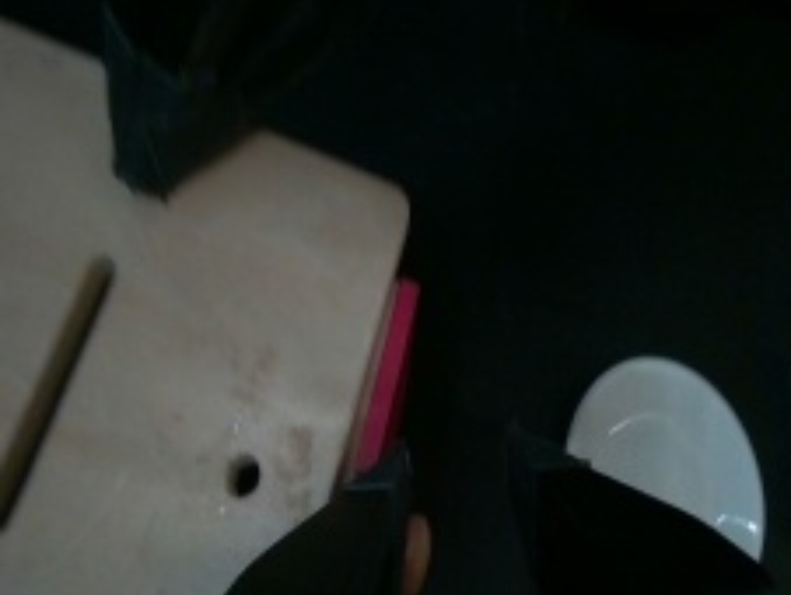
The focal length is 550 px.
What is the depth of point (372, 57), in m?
0.304
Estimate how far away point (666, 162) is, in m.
0.313
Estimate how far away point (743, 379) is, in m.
0.288
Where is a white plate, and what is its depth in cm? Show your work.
Pixel: (659, 428)
Edge pixels: (589, 389), (759, 485)
Span in the image = √((759 − 589)² + (485 − 389)²) = 195 px
Physical span ≈ 8.8 cm
Distance from the camera = focal length × physical span / span in the image = 550 × 8.8 / 195 = 24.8 cm
